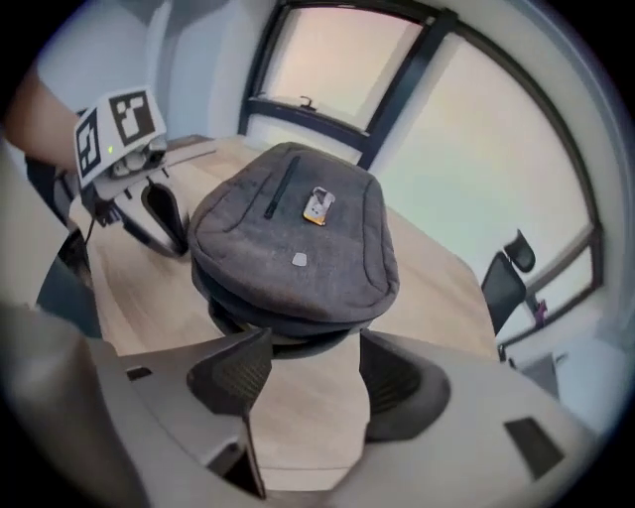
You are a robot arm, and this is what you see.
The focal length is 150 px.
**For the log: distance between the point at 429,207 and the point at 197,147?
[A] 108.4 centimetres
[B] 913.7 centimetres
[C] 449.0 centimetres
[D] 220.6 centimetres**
A

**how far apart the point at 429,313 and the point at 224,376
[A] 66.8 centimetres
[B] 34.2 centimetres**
B

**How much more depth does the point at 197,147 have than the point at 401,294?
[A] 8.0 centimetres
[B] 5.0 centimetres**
A

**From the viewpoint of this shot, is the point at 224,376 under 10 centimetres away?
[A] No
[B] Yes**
B

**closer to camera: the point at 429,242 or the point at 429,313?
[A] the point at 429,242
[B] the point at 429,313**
B

